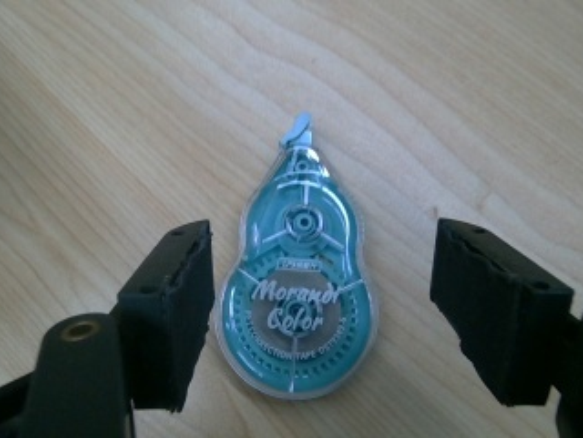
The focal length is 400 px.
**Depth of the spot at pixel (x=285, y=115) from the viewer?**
Close to 6.0 in.

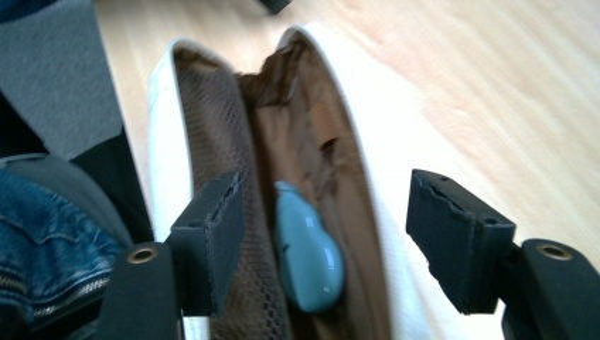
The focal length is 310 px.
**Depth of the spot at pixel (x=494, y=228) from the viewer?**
Close to 2.6 in.

